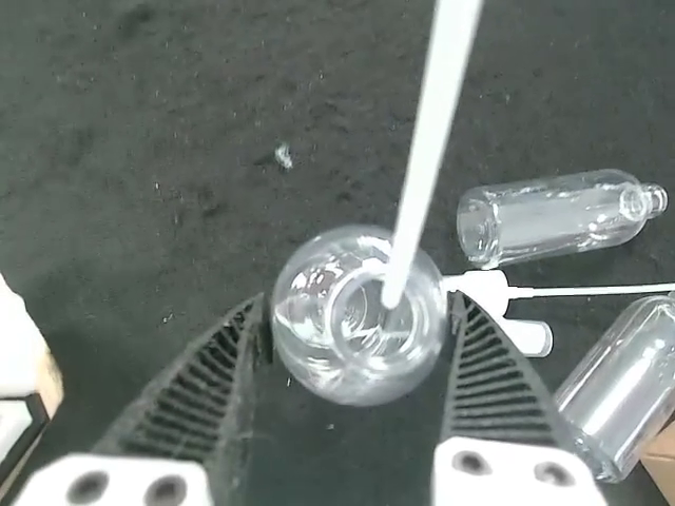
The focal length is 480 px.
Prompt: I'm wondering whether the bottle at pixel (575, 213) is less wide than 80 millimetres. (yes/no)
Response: yes

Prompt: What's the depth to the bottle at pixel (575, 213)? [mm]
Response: 247 millimetres

